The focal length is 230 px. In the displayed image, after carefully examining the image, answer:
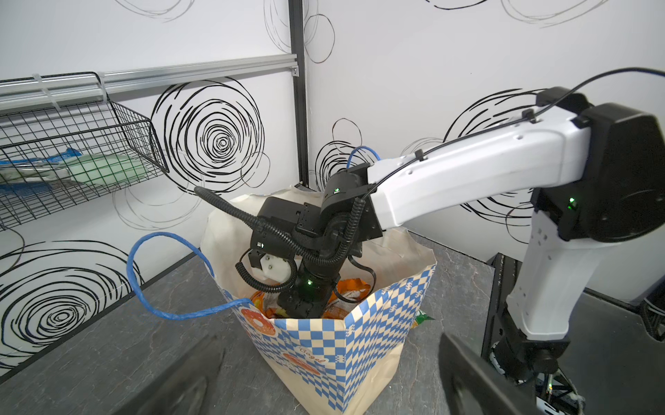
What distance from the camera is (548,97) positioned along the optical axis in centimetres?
22.5

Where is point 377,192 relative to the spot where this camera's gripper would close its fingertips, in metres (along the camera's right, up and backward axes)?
(0.049, 0.069, -0.142)

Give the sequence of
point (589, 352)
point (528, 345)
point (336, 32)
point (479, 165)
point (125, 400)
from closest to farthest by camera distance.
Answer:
point (479, 165), point (528, 345), point (125, 400), point (589, 352), point (336, 32)

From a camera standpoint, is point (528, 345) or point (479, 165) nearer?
point (479, 165)

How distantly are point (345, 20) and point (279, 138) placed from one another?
390 mm

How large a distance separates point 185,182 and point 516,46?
2.686 feet

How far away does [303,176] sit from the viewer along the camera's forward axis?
99.3 cm

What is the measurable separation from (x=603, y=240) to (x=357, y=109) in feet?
2.069

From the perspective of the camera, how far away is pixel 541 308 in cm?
31.5

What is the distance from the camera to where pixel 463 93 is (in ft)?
1.816

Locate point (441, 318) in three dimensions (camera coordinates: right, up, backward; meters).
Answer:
(0.251, -0.227, -0.523)

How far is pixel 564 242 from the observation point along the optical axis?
0.839 feet

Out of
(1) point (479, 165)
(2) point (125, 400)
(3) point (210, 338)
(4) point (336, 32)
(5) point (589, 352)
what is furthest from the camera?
(4) point (336, 32)

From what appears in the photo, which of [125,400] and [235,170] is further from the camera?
[235,170]

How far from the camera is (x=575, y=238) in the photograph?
244 millimetres

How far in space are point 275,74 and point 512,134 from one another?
0.709 metres

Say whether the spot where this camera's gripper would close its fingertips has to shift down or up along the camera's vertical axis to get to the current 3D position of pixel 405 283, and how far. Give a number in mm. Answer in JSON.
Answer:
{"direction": "down", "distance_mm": 27}

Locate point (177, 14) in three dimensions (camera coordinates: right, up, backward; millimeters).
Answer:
(-321, 385, -485)

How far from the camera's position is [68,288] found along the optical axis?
495 mm

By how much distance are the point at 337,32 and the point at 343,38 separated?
2.6cm

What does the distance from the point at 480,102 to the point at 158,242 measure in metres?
0.869

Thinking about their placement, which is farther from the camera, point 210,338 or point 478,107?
point 478,107

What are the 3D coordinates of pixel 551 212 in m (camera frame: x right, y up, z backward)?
(0.253, -0.001, -0.265)

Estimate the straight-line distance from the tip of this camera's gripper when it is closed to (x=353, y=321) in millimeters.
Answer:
148

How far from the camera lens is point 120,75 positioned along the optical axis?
1.407ft

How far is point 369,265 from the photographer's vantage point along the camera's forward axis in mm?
412

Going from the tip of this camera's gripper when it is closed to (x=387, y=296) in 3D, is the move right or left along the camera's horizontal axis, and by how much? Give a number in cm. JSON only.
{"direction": "right", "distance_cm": 6.2}
